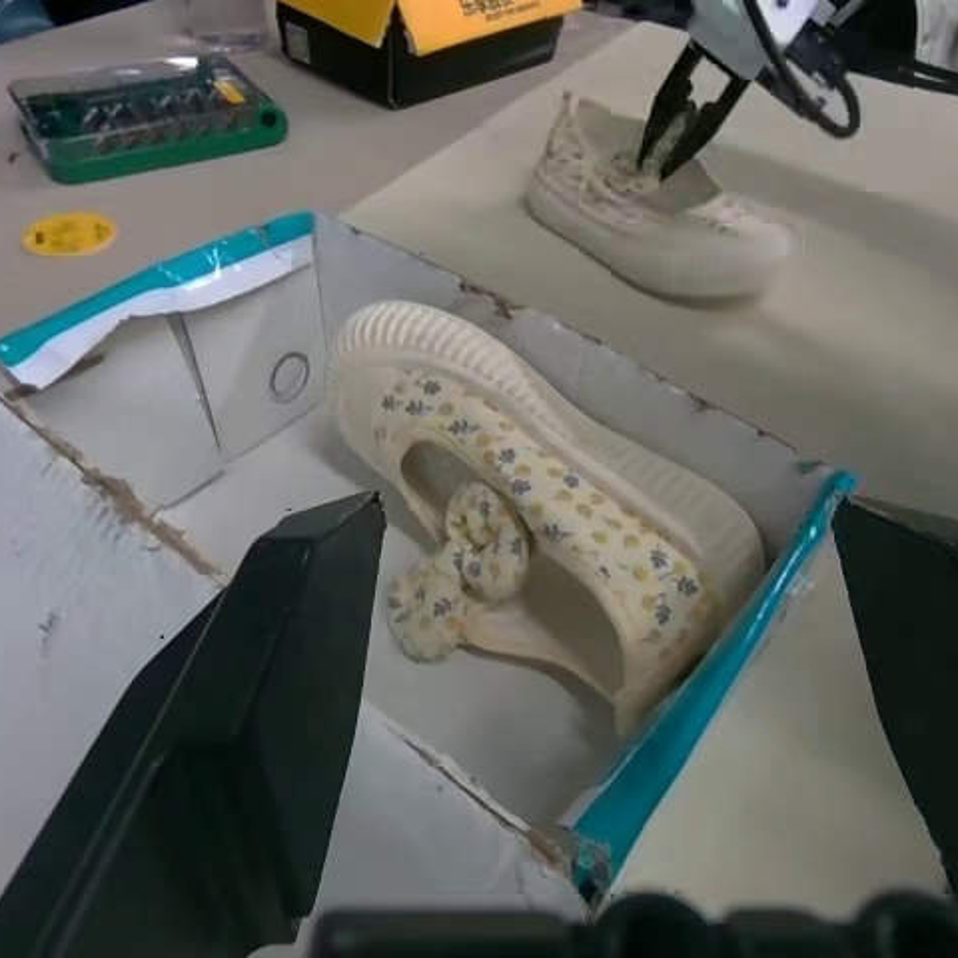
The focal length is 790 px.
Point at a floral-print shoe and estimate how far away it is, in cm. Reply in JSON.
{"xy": [593, 559], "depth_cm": 22.2}
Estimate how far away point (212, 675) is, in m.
0.064
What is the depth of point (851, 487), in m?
0.217
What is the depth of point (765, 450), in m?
0.229
